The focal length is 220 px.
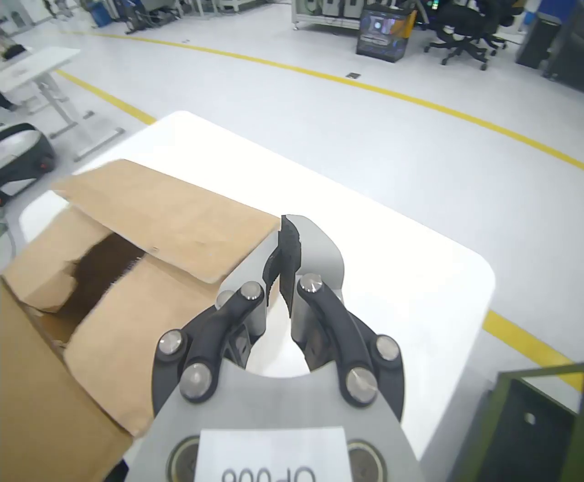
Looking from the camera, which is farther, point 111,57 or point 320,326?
point 111,57

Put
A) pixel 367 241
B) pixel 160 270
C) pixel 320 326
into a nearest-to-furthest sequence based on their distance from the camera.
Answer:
pixel 320 326, pixel 160 270, pixel 367 241

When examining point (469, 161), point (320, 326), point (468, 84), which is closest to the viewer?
point (320, 326)

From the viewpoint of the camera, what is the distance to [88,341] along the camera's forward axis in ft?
0.676

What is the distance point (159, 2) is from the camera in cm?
355.0

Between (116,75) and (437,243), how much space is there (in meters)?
3.871

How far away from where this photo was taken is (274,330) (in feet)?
1.144

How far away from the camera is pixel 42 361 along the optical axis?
0.201m

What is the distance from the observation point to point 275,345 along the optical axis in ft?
1.106

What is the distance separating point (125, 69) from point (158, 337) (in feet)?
12.719

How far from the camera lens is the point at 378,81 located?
1954 mm

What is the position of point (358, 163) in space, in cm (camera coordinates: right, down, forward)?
(50.4, -46.8, 140.2)

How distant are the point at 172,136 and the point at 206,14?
5011 mm

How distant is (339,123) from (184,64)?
2.224 meters

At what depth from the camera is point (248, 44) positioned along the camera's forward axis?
2752 mm

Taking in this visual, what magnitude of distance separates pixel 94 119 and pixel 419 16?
4.013 metres

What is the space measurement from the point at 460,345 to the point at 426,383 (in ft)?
0.260

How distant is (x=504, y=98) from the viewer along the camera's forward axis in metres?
1.693

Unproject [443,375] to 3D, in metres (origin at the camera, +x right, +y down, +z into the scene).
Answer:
(0.232, 0.198, 0.290)

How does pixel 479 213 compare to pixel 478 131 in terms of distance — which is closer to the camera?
pixel 479 213

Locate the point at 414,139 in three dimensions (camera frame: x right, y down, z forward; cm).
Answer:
(94.9, -68.1, 148.2)

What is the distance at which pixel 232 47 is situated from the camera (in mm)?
2736

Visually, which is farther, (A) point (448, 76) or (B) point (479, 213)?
(A) point (448, 76)
